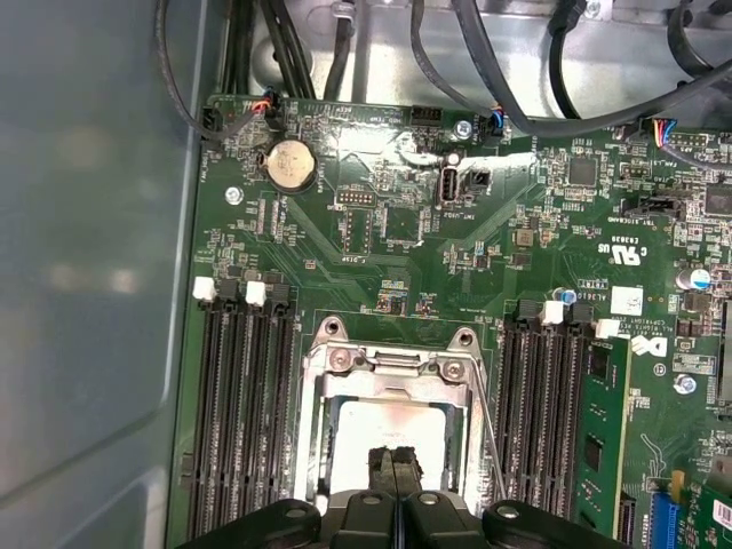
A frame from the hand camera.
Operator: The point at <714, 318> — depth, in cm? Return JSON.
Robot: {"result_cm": 18.8}
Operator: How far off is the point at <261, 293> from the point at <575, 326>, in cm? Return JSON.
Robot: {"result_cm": 12.2}
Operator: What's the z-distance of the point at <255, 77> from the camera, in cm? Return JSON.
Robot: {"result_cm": 21.1}
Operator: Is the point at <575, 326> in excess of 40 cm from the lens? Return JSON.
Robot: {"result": false}
